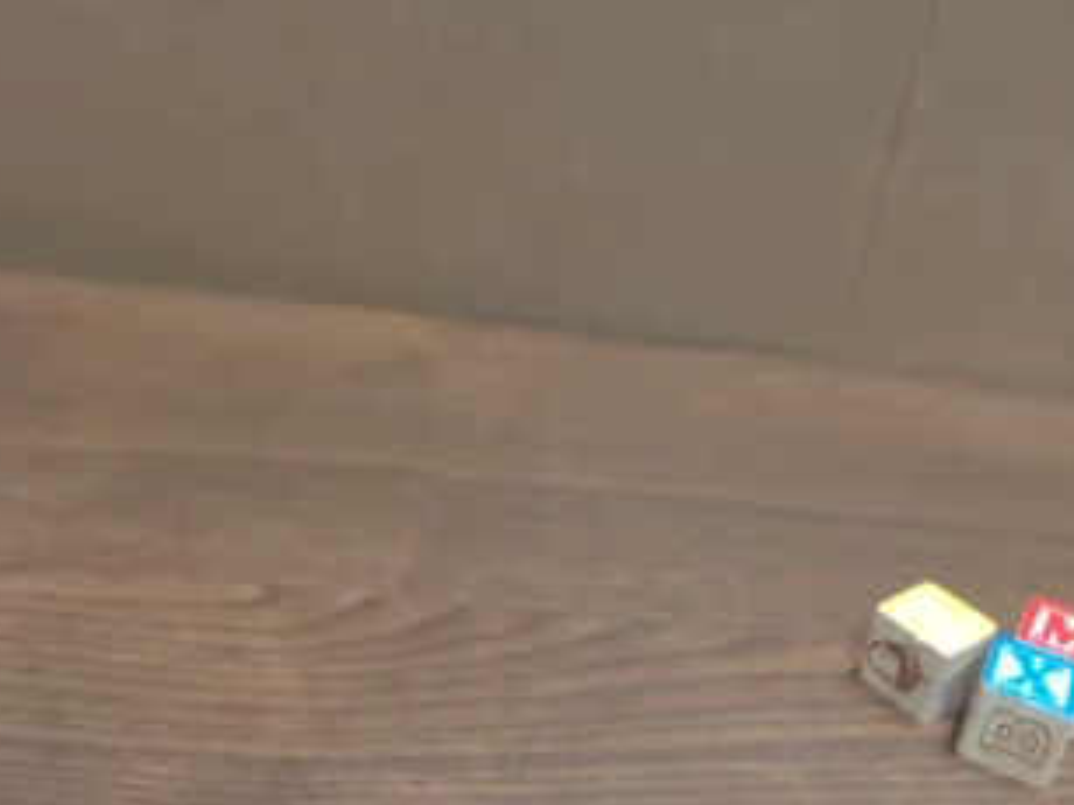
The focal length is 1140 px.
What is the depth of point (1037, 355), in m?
0.64
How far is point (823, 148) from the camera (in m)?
0.58
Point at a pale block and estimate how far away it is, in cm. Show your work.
Position in the image: (932, 628)
Endpoints: (896, 706), (951, 596)
Span in pixels = √((951 − 896)² + (706 − 596)²) = 123 px
Real span ≈ 4.1 cm
Distance = focal length × real span ÷ span in pixels = 1140 × 4.1 ÷ 123 = 38.0 cm
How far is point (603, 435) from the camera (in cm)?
51.7
